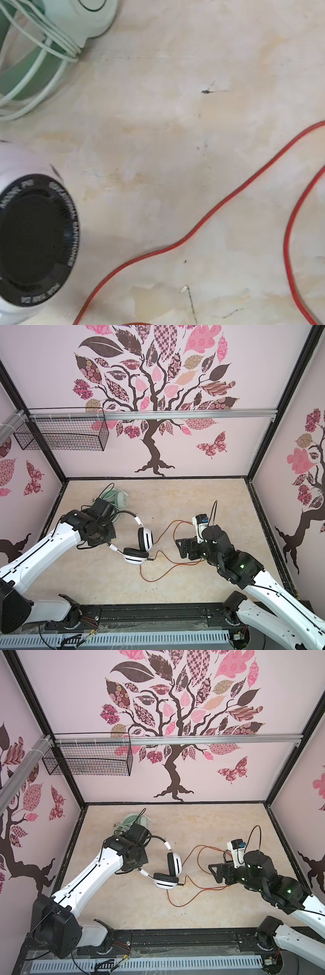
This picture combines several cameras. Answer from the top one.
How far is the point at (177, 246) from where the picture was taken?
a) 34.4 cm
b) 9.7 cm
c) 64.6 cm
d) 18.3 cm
a)
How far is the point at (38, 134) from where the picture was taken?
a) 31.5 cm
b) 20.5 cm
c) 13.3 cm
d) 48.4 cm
d)
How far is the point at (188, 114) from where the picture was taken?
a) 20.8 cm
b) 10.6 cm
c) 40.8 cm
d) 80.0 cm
c)
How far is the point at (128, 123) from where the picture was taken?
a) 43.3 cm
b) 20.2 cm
a)
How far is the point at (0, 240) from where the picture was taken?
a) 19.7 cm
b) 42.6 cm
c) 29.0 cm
a)
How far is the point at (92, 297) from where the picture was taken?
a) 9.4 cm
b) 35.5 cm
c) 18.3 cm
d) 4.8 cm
b)
